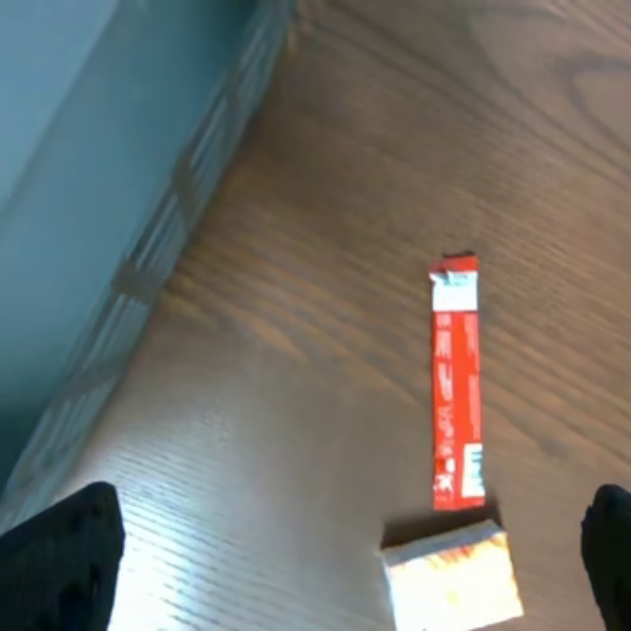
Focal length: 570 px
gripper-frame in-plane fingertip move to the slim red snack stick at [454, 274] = right by 2.7 in and down by 2.5 in
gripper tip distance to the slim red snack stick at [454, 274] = 11.1 in
